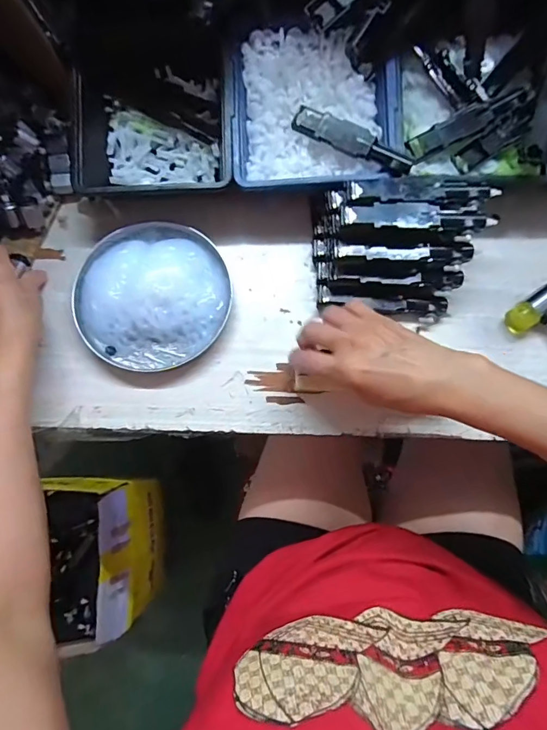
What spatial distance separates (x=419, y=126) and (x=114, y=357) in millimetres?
362

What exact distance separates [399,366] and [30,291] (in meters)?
0.320

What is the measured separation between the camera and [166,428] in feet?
1.279

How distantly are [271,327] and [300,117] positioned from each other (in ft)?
0.648

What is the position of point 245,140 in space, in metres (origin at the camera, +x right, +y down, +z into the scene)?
(-0.026, -0.210, 0.399)

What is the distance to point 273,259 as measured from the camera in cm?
42.2

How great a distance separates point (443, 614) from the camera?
0.853ft

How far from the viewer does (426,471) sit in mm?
572

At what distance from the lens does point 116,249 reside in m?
0.414

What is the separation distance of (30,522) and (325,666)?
22.3 centimetres

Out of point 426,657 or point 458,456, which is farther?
point 458,456

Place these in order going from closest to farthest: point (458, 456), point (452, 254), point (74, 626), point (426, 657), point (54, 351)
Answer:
point (426, 657)
point (452, 254)
point (54, 351)
point (458, 456)
point (74, 626)

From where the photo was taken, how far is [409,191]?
35.6 centimetres

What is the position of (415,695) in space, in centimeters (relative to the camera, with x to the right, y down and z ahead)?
(7.5, 17.4, 22.6)

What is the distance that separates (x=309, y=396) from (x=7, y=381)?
0.247 m

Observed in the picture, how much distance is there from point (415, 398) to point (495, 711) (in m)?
0.172

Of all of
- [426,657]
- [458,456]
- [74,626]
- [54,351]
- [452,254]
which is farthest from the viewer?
[74,626]

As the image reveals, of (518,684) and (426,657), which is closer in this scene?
(518,684)

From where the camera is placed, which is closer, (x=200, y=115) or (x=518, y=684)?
(x=518, y=684)

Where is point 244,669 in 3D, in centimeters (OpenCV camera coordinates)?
(-1.5, 16.4, 23.1)

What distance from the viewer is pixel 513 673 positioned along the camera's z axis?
21.4 centimetres

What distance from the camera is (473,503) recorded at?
0.538 metres

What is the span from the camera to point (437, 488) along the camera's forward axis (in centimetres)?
56.3
